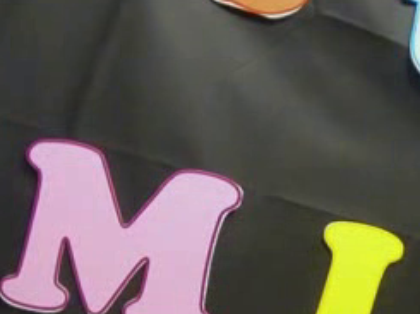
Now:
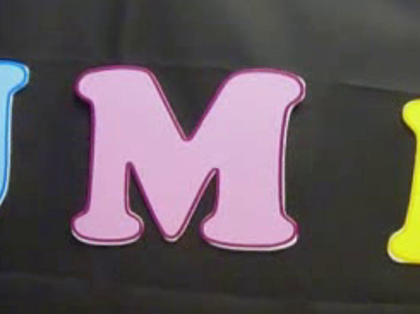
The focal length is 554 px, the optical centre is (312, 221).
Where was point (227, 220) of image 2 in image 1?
[149, 307]
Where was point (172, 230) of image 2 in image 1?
[96, 308]
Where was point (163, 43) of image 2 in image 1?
[119, 127]
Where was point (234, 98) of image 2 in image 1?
[175, 195]
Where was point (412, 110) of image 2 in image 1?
[333, 230]
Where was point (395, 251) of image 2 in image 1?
out of view
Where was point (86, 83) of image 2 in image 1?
[38, 151]
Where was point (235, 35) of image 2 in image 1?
[187, 132]
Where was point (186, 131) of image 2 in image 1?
[125, 217]
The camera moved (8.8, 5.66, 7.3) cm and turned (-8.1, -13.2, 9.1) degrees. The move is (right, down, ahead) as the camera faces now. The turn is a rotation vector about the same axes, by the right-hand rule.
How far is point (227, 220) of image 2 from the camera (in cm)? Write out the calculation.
In image 1: (149, 307)
Lens distortion: too large to triangulate
Depth by eye: about 85.9 cm
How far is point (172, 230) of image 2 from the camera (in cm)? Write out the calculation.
In image 1: (96, 308)
Lens distortion: too large to triangulate
Depth by eye: about 85.0 cm
